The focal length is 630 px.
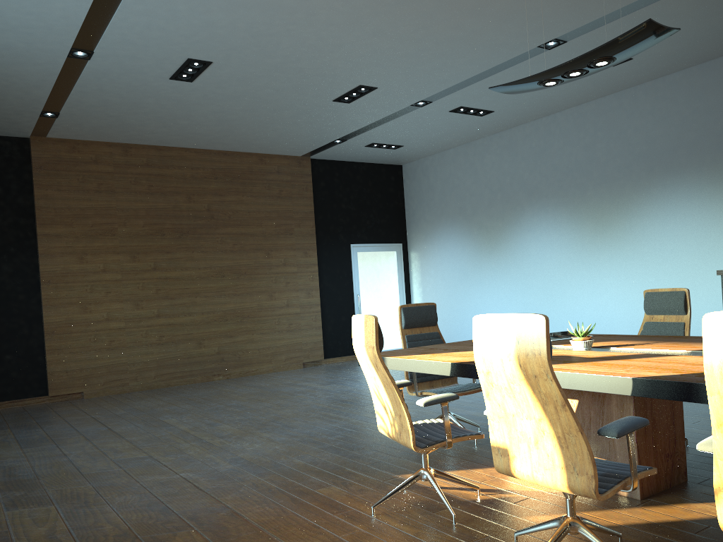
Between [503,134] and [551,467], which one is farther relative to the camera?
[503,134]

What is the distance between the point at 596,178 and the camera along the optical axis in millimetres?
8756

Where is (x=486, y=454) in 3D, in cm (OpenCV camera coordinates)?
(92, 114, 460)

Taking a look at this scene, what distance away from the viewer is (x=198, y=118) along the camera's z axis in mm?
8331

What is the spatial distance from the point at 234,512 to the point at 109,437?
294 cm

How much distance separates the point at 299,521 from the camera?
3.47 metres

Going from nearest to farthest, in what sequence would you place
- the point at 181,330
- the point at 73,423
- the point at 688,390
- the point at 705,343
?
the point at 705,343, the point at 688,390, the point at 73,423, the point at 181,330

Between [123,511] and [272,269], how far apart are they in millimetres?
7022

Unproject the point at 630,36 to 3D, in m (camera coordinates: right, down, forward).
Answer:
(1.50, -1.46, 3.47)

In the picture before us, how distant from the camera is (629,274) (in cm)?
843

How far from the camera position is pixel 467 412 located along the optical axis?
6158 mm

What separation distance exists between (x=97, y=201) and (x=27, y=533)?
6475 millimetres

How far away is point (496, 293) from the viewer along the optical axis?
10476 mm

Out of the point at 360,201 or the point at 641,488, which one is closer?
the point at 641,488

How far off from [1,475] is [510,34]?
6.04 metres

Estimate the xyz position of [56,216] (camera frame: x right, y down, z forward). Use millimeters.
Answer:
(-4286, -1177, 8800)

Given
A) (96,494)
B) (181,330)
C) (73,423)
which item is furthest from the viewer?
(181,330)

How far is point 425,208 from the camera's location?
467 inches

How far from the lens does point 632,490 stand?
2464 millimetres

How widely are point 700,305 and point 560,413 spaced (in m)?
6.25

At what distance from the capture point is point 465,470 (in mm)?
4230

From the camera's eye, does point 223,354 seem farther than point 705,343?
Yes

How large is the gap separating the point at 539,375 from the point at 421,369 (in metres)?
1.55
